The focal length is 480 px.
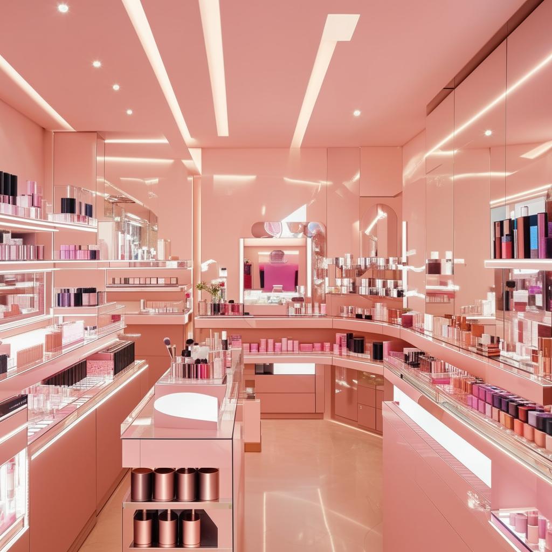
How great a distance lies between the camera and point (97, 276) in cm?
601

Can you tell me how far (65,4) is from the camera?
289cm

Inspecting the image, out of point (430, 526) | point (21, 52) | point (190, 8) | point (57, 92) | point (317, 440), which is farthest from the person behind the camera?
point (317, 440)

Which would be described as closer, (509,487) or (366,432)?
(509,487)

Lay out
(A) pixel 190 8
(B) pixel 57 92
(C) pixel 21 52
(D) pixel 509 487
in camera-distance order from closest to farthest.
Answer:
(D) pixel 509 487, (A) pixel 190 8, (C) pixel 21 52, (B) pixel 57 92

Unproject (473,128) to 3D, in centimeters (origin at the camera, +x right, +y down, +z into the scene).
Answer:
(160, -120, 387)

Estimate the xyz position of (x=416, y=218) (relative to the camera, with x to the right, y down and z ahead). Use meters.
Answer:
(1.68, -0.69, 5.71)

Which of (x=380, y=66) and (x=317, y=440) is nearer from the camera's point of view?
(x=380, y=66)

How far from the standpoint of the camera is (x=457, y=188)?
13.7ft

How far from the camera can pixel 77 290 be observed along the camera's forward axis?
392cm

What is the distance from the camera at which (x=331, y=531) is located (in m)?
3.46

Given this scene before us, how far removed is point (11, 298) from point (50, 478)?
2360 mm

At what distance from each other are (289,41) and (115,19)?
118 cm

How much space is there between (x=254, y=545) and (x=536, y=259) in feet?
8.52

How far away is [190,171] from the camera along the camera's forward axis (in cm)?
670

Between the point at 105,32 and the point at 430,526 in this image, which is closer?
the point at 430,526

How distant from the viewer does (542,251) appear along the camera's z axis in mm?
2168

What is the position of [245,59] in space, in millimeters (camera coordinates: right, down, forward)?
(-237, -1690, 3717)

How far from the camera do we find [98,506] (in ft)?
11.7

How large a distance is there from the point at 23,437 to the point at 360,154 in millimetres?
5213

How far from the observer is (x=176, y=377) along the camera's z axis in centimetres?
290

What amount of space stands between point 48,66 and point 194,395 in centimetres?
297

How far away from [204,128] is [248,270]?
1958 millimetres
